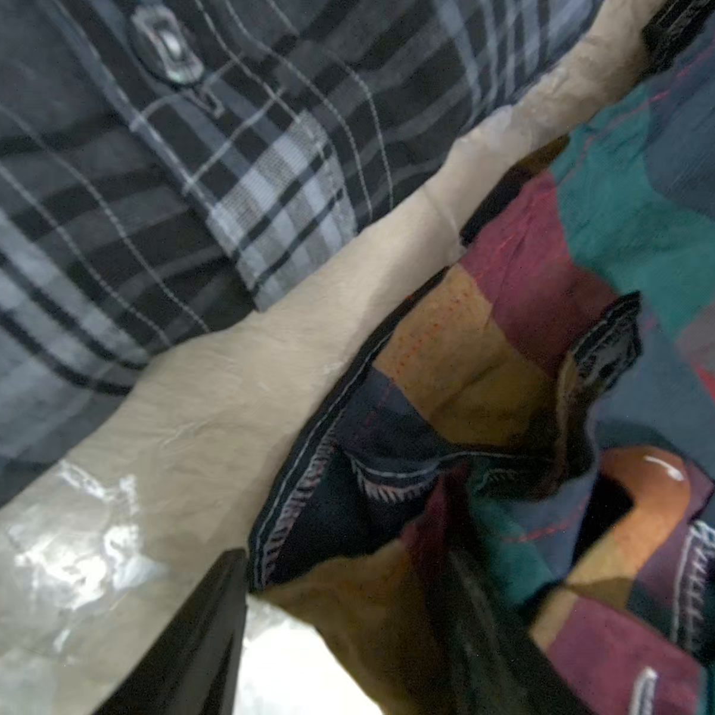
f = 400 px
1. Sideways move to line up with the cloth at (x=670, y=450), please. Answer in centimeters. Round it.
10 cm right
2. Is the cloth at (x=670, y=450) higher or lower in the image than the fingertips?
higher
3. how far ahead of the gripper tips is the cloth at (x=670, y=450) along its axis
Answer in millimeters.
approx. 28 mm
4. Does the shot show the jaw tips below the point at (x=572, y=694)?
no
